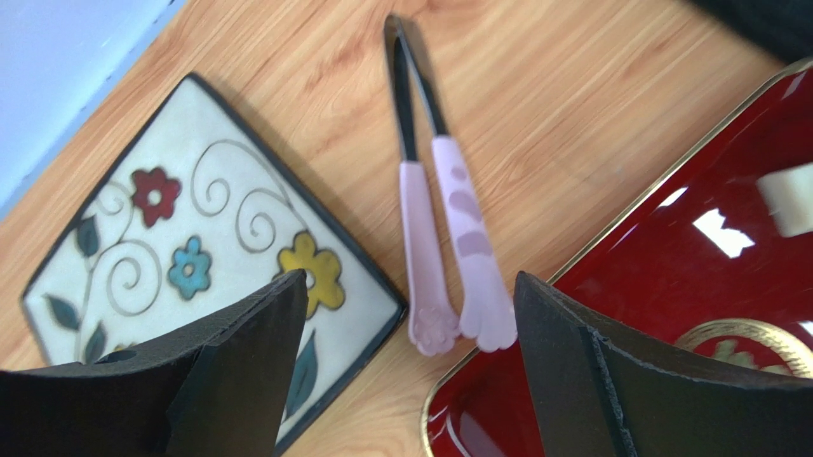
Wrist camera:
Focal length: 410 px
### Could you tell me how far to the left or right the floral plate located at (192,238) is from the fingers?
Close to 13.7cm left.

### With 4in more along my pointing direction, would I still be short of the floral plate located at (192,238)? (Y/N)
N

